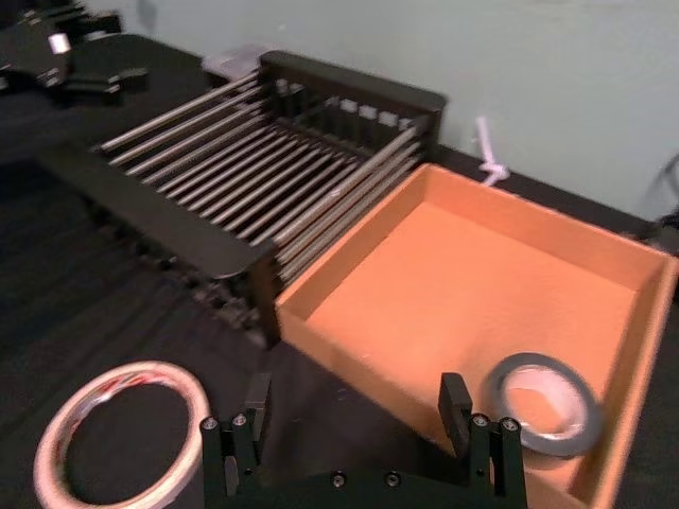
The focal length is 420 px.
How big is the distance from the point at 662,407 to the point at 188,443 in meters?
0.29

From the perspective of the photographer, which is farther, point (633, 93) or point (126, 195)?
point (633, 93)

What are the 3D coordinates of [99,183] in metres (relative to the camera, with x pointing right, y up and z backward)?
(-0.166, 0.053, -0.284)

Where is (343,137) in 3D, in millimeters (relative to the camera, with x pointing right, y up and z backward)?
(1, 130, -438)

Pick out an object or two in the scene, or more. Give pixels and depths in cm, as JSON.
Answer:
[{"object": "silver tape", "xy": [546, 401], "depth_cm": 25.8}, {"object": "brown box", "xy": [467, 276], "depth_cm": 33.2}, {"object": "white tape", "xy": [122, 425], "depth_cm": 25.3}]

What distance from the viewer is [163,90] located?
0.59 metres

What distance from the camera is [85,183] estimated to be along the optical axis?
28.5cm

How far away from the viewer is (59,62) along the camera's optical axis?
32.5cm

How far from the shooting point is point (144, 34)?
75.9 centimetres

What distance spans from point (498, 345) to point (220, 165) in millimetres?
312

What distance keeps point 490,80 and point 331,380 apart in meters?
0.33

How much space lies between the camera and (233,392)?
0.876ft

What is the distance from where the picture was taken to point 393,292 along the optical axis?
12.66 inches

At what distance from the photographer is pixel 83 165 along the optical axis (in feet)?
0.99

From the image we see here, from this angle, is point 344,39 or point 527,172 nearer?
point 527,172

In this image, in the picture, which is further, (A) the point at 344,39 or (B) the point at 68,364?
(A) the point at 344,39

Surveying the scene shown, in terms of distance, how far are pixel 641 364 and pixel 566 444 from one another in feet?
0.22

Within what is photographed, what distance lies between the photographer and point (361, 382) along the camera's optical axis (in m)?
0.26
